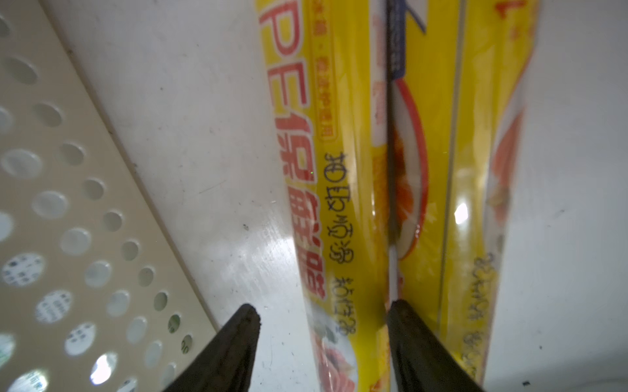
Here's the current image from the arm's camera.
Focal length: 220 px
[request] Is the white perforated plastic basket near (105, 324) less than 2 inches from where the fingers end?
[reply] No
